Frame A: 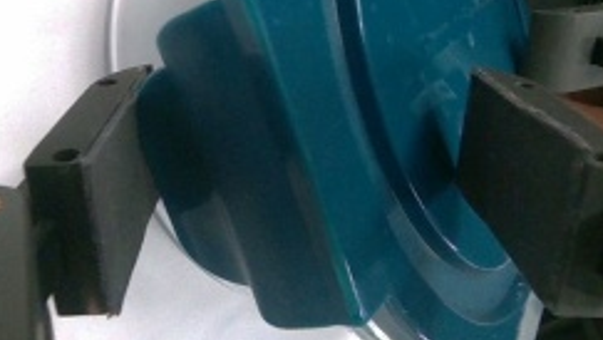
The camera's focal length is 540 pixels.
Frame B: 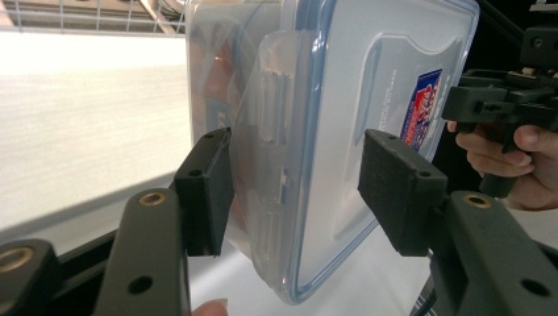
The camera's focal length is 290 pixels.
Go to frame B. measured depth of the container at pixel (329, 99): 0.103 m
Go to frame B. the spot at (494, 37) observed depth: 0.907 m
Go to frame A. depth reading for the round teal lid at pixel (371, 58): 0.087 m
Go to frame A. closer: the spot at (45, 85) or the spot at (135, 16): the spot at (45, 85)
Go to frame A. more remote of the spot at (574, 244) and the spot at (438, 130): the spot at (438, 130)
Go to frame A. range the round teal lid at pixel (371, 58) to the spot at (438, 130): 0.024 m
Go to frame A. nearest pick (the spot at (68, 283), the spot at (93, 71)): the spot at (68, 283)
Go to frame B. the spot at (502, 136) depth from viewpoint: 0.250 m
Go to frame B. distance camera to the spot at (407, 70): 0.164 m
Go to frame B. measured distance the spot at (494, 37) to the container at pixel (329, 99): 1.109 m
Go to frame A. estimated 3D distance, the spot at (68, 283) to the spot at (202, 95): 0.032 m
